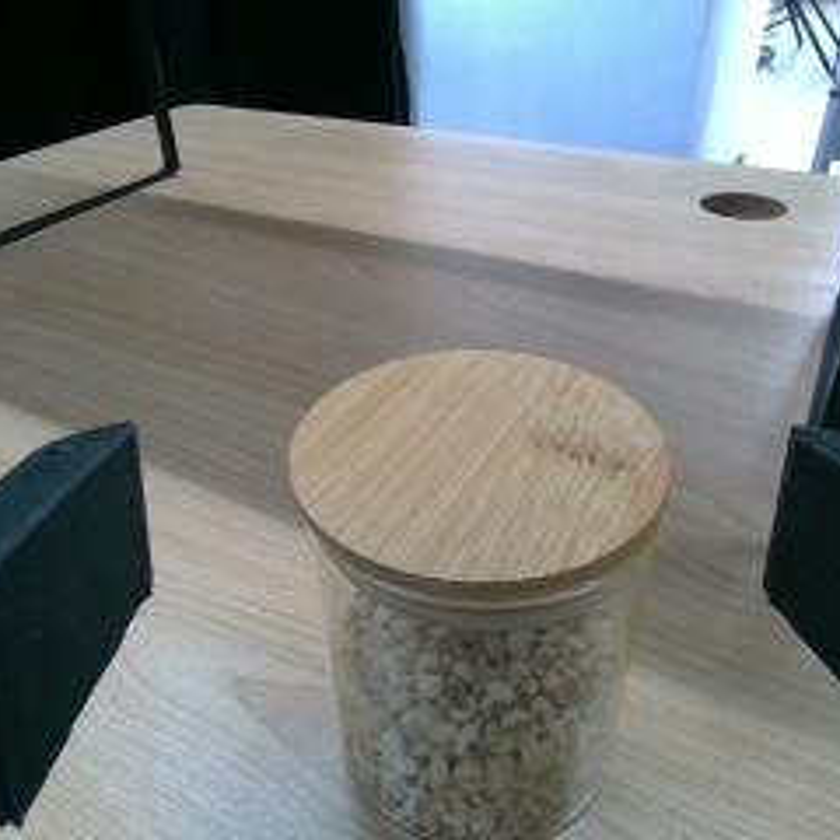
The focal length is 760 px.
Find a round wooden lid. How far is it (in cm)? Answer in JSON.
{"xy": [481, 463], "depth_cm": 13.2}
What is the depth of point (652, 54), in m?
1.677
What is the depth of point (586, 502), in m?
0.123
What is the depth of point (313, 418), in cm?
14.5
